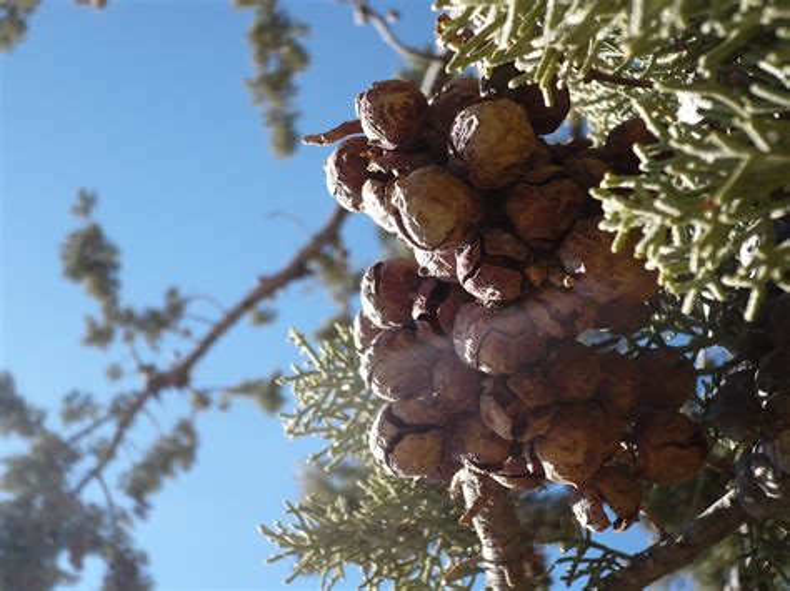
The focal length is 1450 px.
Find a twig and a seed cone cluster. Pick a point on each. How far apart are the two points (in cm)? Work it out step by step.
Twig: pixel (212, 338), depth ≈ 67.3 cm
Seed cone cluster: pixel (505, 302), depth ≈ 32.3 cm
Offset across the image ≈ 11.1 cm
Depth offset = 67.3 - 32.3 = 35.0 cm
Straight-line distance = sqrt(offset across the image^2 + depth offset^2) = sqrt(11.1^2 + 35.0^2) = 36.7 cm
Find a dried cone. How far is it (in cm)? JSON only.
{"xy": [605, 267], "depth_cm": 31.6}
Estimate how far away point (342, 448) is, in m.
0.412
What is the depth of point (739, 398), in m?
0.349
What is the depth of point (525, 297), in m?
0.324
